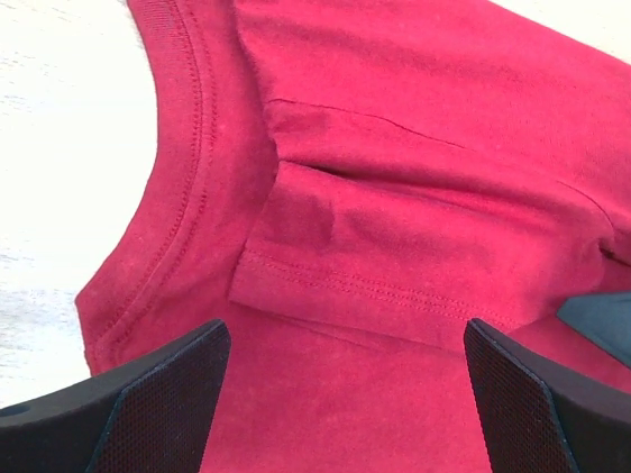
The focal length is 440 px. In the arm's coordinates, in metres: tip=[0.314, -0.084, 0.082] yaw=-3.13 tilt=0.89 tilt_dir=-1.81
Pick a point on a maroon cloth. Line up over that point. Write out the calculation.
Maroon cloth: at (383, 173)
Where the gripper would land: (309, 304)
Offset right in the picture ≈ 0.032 m
Offset up in the picture ≈ 0.062 m
Picture right, in the arm's axes = (cos(yaw), sin(yaw)) = (cos(-3.13), sin(-3.13)) = (-1.000, -0.012)
Picture up, in the arm's axes = (-sin(yaw), cos(yaw)) = (0.012, -1.000)
Move = offset right · picture right + offset up · picture up = 0.032 · (-1.000, -0.012) + 0.062 · (0.012, -1.000) = (-0.031, -0.062) m
New position = tip + move = (0.314, -0.084) + (-0.031, -0.062) = (0.283, -0.146) m
Distance to move = √((-0.031)² + (-0.062)²) = 0.069 m
Lined up before the move (within 0.02 m)? 0.069 ≥ 0.02, so no
